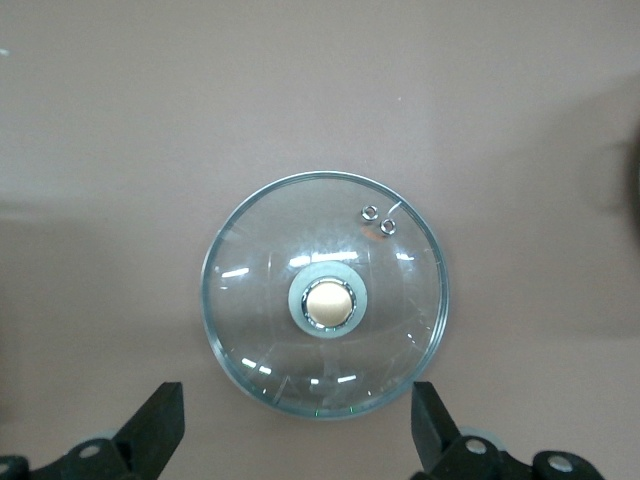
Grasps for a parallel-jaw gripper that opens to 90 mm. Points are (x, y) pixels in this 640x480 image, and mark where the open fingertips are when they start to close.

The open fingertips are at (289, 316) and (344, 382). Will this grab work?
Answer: No

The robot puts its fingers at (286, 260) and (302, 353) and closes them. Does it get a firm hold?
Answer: No

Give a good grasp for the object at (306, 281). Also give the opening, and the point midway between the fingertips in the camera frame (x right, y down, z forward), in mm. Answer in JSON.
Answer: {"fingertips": [[281, 314], [373, 282]], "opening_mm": 90, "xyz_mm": [4, 50, 360]}

